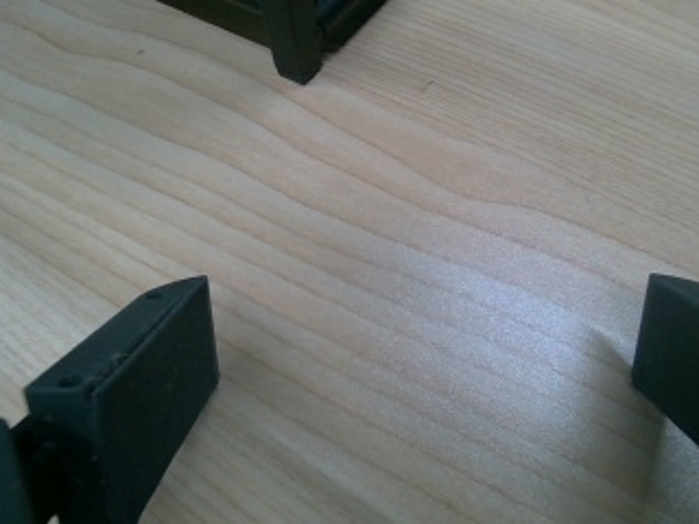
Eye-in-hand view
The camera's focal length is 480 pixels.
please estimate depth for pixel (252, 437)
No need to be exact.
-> 4 inches
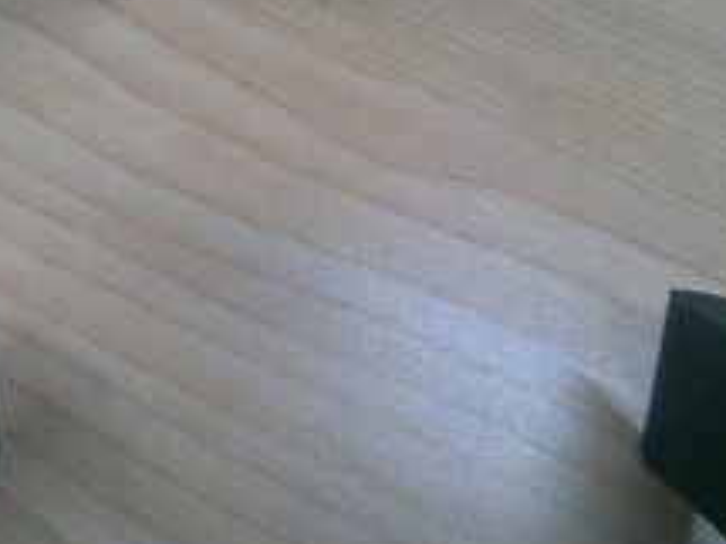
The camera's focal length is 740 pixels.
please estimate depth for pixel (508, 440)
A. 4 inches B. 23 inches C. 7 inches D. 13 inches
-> A
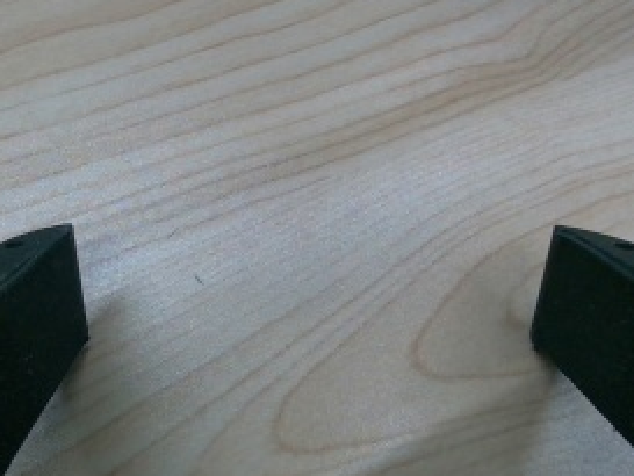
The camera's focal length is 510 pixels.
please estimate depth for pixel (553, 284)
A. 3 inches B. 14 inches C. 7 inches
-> A
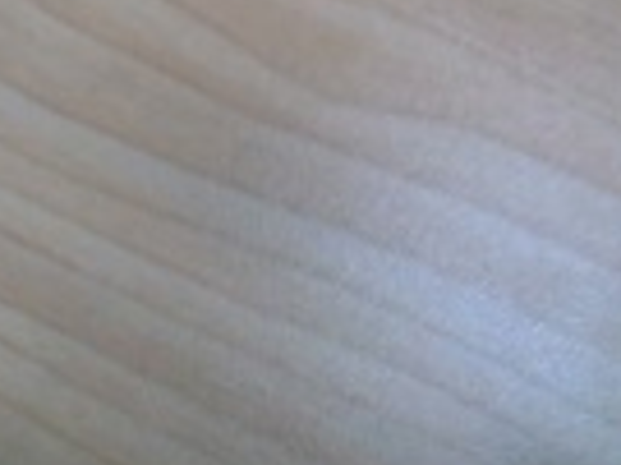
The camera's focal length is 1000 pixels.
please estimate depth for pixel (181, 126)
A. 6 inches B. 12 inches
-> A
